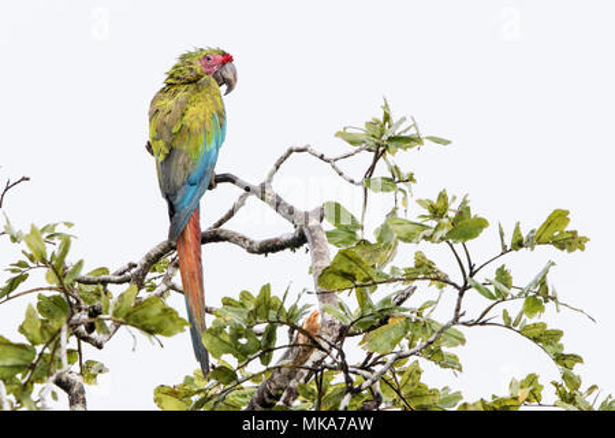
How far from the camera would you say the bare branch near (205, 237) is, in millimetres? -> 2566 mm
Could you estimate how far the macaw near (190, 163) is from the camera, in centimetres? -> 275.1 cm
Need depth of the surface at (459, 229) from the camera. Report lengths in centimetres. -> 188.7 cm
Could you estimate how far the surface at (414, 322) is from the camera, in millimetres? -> 1997 mm
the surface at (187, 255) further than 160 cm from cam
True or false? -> True
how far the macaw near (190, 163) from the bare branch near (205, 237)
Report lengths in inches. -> 10.5 in
